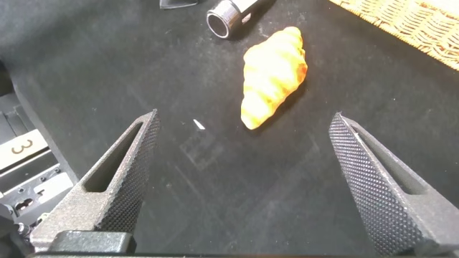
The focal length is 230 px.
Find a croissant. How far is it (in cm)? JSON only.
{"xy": [273, 75], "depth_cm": 28.8}
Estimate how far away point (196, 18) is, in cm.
39.4
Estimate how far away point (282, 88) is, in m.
0.29
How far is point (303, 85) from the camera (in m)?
0.32
